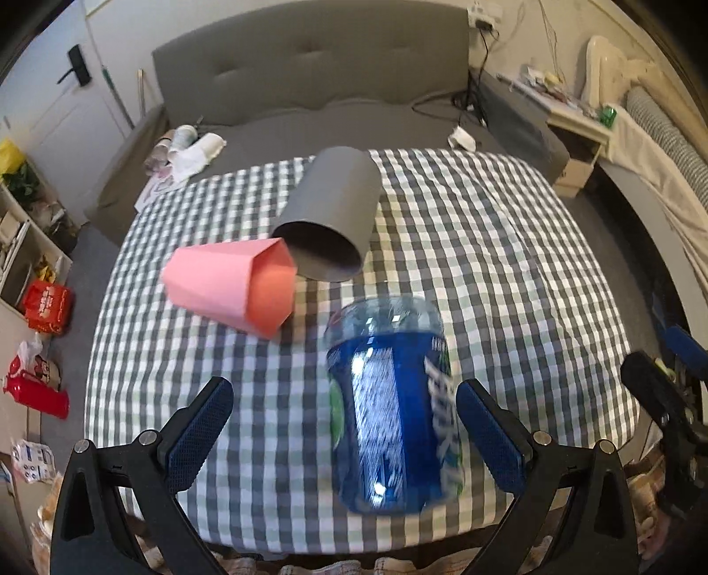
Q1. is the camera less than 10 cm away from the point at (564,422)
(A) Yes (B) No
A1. (B) No

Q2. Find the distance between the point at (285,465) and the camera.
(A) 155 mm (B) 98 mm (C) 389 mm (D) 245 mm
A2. (A) 155 mm

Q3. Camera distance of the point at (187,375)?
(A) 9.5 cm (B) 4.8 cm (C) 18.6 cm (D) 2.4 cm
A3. (C) 18.6 cm

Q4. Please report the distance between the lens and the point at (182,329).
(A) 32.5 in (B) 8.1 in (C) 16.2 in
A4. (B) 8.1 in

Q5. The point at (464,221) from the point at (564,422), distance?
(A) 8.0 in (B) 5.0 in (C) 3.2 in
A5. (A) 8.0 in

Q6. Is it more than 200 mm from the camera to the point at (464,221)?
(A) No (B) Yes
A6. (B) Yes

